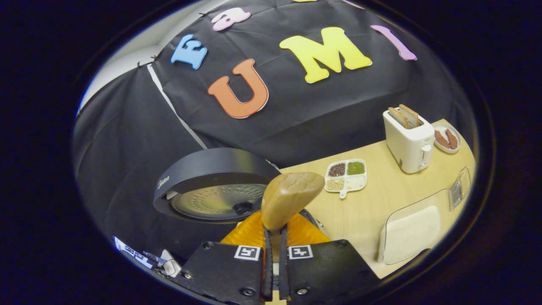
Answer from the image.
Please compute the straight-line distance between the spot at (381, 135) and the spot at (183, 172).
1: 0.82 m 2: 1.57 m
1: 0.82 m

So which is further, the spot at (226, 115) or the spot at (305, 90)?
1: the spot at (305, 90) 2: the spot at (226, 115)
2: the spot at (226, 115)

Is the spot at (316, 118) less than 1 m away from where the picture was taken?
1: Yes 2: No
1: Yes

the depth at the spot at (183, 172)?
1: 0.11 m 2: 0.05 m 3: 0.24 m
1: 0.11 m

